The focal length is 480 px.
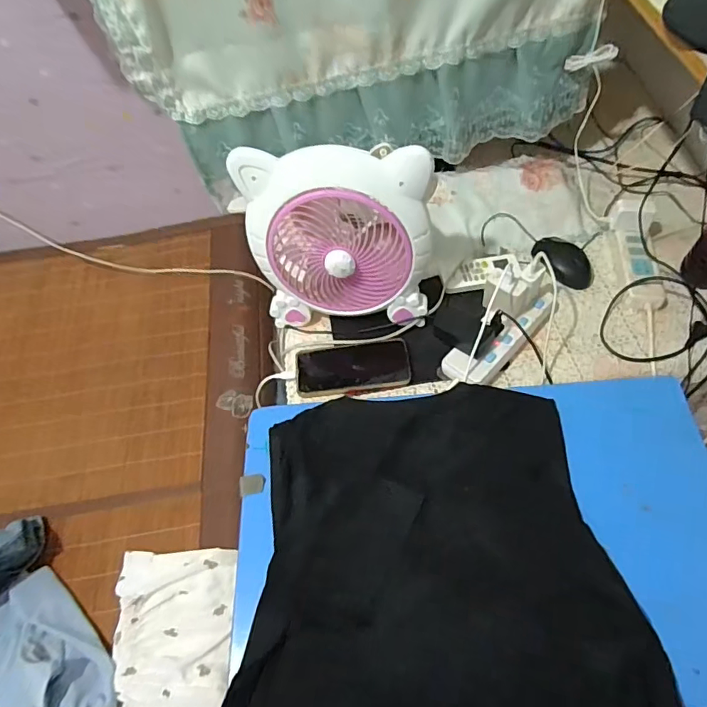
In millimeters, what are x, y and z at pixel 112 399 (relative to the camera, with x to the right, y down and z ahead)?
(-518, 108, 1129)

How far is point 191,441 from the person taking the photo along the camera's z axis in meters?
1.043

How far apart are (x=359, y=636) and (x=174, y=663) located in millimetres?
435

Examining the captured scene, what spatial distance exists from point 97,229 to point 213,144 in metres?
0.732

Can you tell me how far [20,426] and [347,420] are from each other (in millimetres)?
854

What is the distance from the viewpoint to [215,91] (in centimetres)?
74.2

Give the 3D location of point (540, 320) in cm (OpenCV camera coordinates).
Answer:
(28.1, -4.7, 70.2)

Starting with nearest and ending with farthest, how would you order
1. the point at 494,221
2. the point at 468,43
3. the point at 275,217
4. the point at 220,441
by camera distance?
the point at 275,217, the point at 468,43, the point at 494,221, the point at 220,441

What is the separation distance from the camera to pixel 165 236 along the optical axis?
1440mm

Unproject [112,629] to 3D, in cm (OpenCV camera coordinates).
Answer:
(-41.0, 47.9, 84.1)

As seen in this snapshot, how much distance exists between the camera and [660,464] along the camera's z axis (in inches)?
21.14

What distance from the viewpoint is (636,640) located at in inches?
17.46

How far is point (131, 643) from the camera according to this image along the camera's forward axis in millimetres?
782

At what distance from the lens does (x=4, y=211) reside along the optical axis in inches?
50.29

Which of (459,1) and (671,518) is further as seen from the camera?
(459,1)

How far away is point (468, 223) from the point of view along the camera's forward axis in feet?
2.685

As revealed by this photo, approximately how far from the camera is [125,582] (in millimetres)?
845

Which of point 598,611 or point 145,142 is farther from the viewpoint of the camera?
point 145,142

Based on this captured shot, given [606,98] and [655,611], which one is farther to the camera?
[606,98]

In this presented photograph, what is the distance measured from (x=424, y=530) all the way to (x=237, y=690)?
0.254 metres

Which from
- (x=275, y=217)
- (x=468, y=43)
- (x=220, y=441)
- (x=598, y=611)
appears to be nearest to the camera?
(x=598, y=611)

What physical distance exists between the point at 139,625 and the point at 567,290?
34.82 inches

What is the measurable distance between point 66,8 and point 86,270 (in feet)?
1.830
